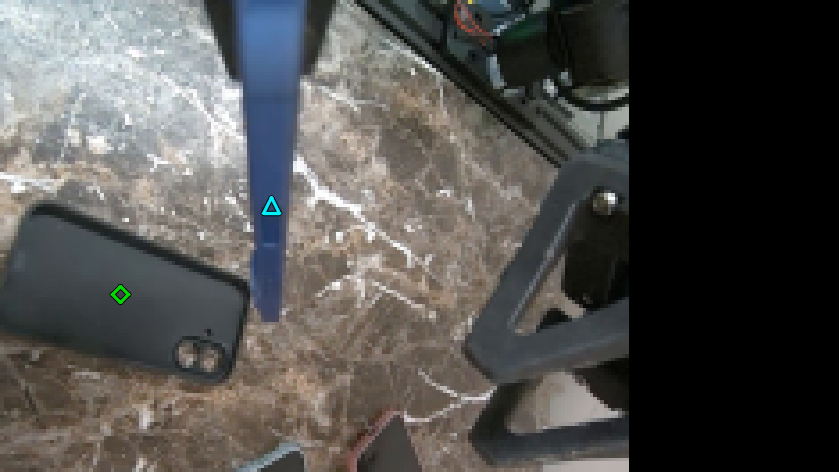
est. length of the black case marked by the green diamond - 0.153 m
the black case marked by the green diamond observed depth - 0.252 m
